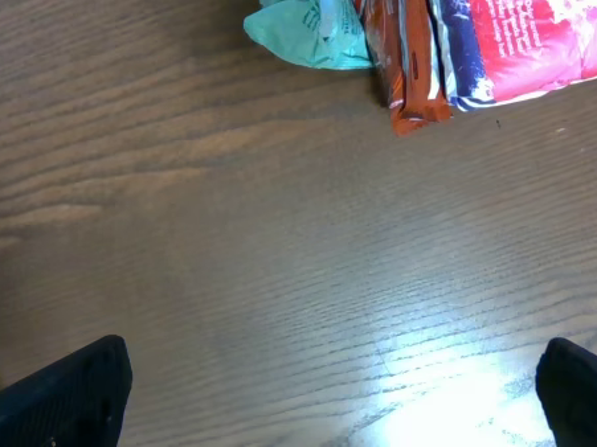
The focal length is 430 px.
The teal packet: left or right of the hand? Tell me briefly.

left

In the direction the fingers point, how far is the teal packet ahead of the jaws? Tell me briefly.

About 0.173 m along the axis.

